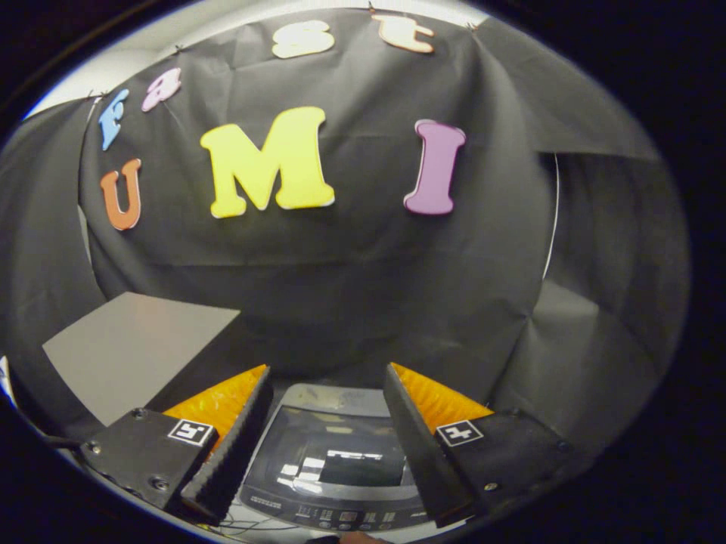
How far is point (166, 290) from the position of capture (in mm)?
726

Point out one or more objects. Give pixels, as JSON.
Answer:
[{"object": "flat grey board", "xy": [134, 355]}, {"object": "grey top-loading washing machine", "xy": [330, 461]}]

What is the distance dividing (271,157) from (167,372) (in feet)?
1.874

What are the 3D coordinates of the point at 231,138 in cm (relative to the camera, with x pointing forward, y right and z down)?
(48.6, -33.9, -41.9)

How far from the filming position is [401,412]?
10.2 cm

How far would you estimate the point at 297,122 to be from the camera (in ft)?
1.540

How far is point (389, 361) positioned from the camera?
804 mm

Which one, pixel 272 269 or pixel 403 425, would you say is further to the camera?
pixel 272 269

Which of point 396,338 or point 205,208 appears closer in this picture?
point 205,208

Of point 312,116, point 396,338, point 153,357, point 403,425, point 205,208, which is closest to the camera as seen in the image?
point 403,425

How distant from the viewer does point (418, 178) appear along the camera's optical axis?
0.533 metres

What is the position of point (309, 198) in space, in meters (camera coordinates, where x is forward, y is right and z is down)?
(0.561, -0.126, -0.208)

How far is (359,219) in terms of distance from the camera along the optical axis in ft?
1.946

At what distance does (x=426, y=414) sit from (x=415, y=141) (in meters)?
0.591

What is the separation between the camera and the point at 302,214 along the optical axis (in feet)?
1.932

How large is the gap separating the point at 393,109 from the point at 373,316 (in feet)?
2.167

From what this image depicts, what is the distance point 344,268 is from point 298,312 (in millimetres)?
227

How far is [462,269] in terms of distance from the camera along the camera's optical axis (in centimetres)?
63.3
